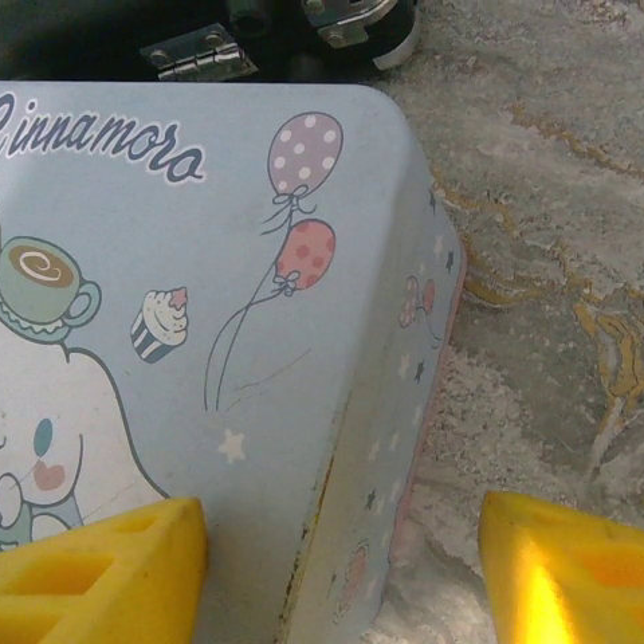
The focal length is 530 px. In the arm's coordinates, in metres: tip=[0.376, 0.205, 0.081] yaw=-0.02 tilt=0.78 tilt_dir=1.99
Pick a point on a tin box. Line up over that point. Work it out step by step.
Tin box: pixel (177, 269)
Where the gripper would land: (345, 520)
Offset right in the picture ≈ -0.030 m
Offset up in the picture ≈ 0.047 m
Picture right, in the arm's axes = (cos(yaw), sin(yaw)) = (cos(-0.02), sin(-0.02)) = (1.000, -0.020)
Picture up, in the arm's axes = (-sin(yaw), cos(yaw)) = (0.020, 1.000)
Move = offset right × picture right + offset up × picture up = -0.030 × (1.000, -0.020) + 0.047 × (0.020, 1.000) = (-0.029, 0.048) m
Target = tip + move = (0.376, 0.205) + (-0.029, 0.048) = (0.347, 0.253) m
Length of the move = √((-0.029)² + 0.048²) = 0.056 m
Lined up before moving (within 0.02 m)? 0.056 ≥ 0.02, so no
